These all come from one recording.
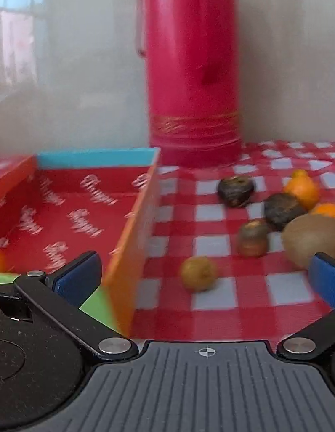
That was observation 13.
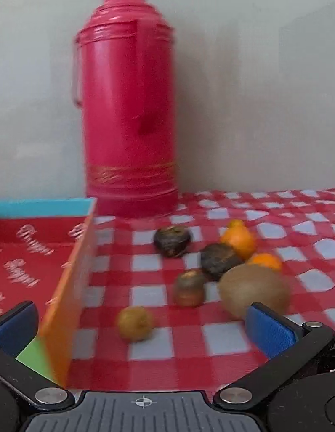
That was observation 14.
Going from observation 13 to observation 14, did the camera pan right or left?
Right
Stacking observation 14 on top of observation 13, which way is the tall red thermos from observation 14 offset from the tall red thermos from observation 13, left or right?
Left
